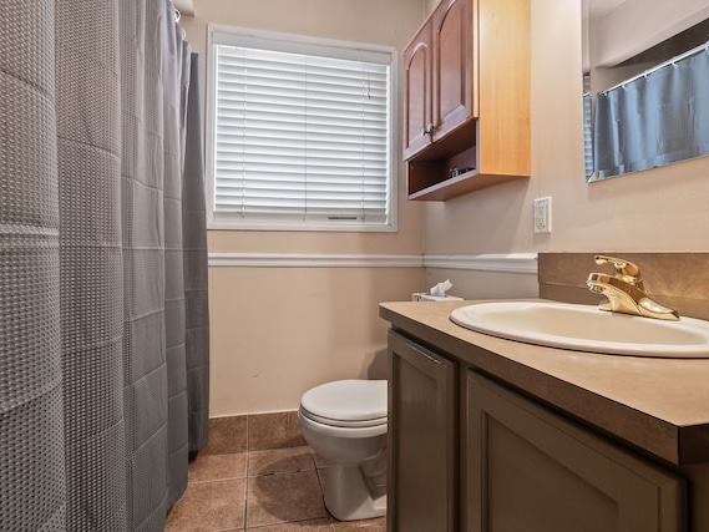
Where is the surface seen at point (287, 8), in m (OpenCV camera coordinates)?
(-0.36, -1.37, 2.00)

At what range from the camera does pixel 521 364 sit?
19.9 inches

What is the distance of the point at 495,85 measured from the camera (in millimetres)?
1295

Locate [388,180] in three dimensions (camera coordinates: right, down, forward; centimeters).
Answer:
(20, -50, 218)

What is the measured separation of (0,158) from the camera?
42 centimetres

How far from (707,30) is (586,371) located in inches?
31.6

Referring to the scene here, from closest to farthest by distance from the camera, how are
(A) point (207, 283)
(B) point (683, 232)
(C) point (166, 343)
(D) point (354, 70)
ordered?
(B) point (683, 232) → (C) point (166, 343) → (A) point (207, 283) → (D) point (354, 70)

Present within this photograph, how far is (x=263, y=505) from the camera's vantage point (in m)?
1.50

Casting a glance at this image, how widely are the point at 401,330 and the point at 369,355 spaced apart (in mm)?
1144

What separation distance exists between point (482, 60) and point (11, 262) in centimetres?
137

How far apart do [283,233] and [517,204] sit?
1156mm

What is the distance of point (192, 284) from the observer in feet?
5.60

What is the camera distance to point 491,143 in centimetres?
129

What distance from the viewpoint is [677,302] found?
809 millimetres

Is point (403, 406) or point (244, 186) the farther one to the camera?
point (244, 186)

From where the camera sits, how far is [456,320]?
0.80 meters

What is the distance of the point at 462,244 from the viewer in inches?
69.7

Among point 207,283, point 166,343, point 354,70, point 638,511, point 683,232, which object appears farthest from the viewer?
point 354,70

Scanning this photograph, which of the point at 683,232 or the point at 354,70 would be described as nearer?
the point at 683,232

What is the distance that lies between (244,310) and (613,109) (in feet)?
5.60

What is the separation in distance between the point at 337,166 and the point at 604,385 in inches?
73.3

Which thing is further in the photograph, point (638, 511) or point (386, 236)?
point (386, 236)

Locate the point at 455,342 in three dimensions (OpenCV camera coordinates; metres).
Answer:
(0.18, 0.14, 0.68)
